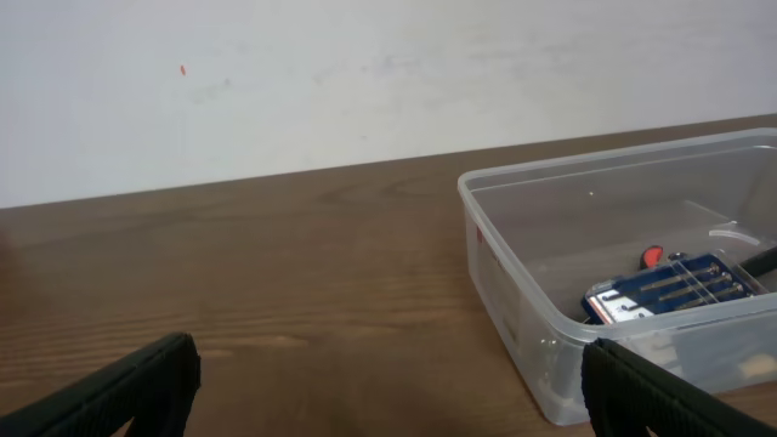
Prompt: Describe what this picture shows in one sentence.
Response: A clear plastic bin holding a few items, including a dark blue pack, sits on a brown wood-look surface in front of a pale wall, with two black gripper fingers at the bottom of the view.

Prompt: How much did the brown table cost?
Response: Can't tell from the photo.

Prompt: By how much, and which way, is the container at [522, 279] off to the side of the gripper, in cm?
Response: Should be 7 cm to the right.

Prompt: Along the direction of approach, how far does the container at [522, 279] lie ahead of the tips, in cm?
Response: 11 cm in the pointing direction.

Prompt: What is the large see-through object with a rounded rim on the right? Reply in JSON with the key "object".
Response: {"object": "clear plastic bin"}

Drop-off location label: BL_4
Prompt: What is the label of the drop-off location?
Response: BL_4

